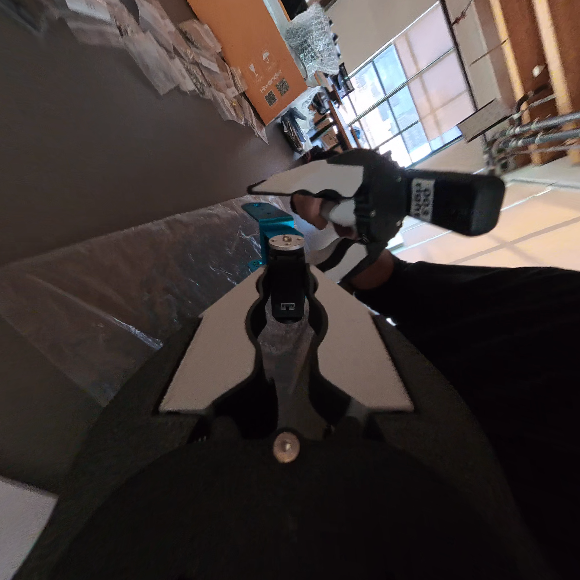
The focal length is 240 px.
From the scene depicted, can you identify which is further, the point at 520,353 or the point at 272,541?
the point at 520,353

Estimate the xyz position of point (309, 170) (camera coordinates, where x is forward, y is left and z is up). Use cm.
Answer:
(18.5, -1.5, 9.1)

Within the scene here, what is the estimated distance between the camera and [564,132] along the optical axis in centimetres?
305.9

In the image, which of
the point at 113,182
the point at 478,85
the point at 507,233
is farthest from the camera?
the point at 478,85

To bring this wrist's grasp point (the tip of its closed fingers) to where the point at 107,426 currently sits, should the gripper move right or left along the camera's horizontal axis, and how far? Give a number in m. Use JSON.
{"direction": "left", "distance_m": 0.044}

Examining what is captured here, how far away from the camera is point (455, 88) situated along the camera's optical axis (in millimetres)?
4683

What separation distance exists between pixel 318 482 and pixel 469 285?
1.379 ft

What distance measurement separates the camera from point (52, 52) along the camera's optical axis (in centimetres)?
14.7

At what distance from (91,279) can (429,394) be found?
152 mm

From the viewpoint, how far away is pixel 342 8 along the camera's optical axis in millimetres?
4554

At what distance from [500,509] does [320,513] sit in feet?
0.115

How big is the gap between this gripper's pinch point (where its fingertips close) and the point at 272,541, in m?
0.126

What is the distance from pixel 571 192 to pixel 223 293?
15.645 feet

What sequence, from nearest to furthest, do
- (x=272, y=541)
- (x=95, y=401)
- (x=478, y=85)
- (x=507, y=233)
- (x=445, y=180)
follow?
(x=272, y=541)
(x=95, y=401)
(x=445, y=180)
(x=507, y=233)
(x=478, y=85)

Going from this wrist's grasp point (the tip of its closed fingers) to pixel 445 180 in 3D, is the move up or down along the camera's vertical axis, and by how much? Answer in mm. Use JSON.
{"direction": "up", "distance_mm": 74}

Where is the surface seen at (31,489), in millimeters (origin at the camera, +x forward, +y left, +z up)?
(84, 89, -69)

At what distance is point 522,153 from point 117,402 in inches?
240.32

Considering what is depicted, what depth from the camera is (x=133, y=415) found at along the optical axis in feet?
0.200

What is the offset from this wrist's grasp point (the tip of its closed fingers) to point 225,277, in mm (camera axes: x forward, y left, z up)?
(49, 54, -4)

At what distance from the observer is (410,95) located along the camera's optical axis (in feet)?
16.181

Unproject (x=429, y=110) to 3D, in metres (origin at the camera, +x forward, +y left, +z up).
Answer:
(4.945, -2.833, 3.649)

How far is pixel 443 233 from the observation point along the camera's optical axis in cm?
412.3

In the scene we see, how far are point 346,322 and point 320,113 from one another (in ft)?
15.532

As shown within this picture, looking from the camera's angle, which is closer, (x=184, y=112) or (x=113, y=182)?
(x=113, y=182)

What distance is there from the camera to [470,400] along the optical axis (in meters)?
0.252

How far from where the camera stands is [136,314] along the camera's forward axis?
13.4 centimetres

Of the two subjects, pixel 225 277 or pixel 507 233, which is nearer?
pixel 225 277
